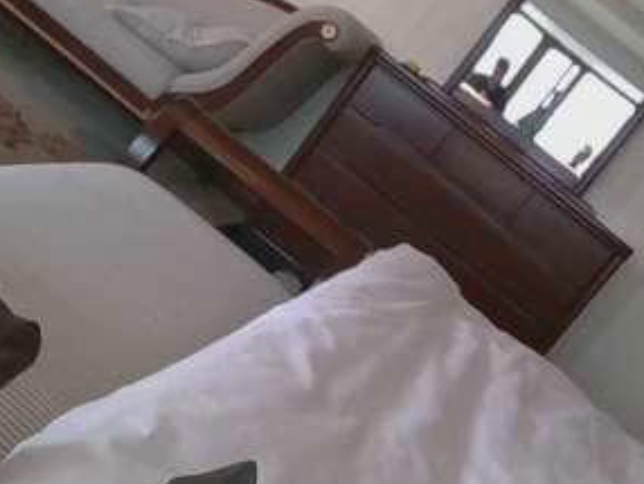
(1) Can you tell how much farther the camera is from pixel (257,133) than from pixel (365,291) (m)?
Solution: 2.22 meters
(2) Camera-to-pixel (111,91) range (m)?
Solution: 2.99 meters
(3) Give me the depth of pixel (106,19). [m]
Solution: 3.01 meters
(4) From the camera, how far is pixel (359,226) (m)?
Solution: 3.13 meters
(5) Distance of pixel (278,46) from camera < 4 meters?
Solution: yes
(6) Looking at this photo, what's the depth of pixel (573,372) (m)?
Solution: 3.48 meters
